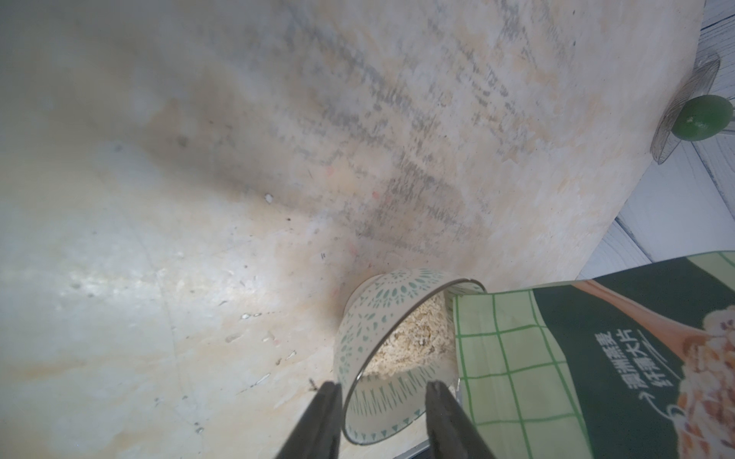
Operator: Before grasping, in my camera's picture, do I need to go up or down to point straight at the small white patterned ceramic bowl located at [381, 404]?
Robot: down
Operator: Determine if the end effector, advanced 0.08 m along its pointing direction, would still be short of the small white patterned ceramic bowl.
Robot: no
